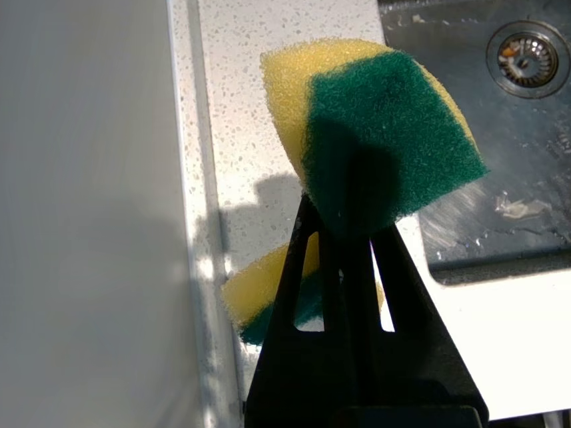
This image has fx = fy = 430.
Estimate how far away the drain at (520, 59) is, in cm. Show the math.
True span: about 11.9 cm
Edges: (487, 59), (569, 59)
Apparent span = 569 - 487 = 82 px
Distance from the camera = focal length * true span / apparent span = 430 * 11.9 / 82 = 62.4 cm
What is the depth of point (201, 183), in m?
0.27
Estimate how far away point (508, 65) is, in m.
0.61
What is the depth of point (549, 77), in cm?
60.9
